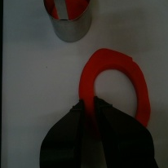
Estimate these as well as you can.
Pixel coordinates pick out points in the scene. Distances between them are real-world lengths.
So how far is the point at (x=97, y=65) from the point at (x=97, y=78)? Answer: About 0.5 inches
Can you tell how much farther the camera is from the point at (x=97, y=78) than from the point at (x=74, y=148)? Answer: About 3.5 inches
Would you say the point at (x=97, y=65) or the point at (x=31, y=40) is farther from the camera? Answer: The point at (x=31, y=40)
Could you estimate how far the point at (x=19, y=138) is from the camera? Answer: About 6.1 inches
Work out how far the point at (x=81, y=42) is from the camera's viewpoint. Answer: About 6.8 inches
Does the point at (x=9, y=66) sit beyond the 10 inches mark from the camera? Answer: No
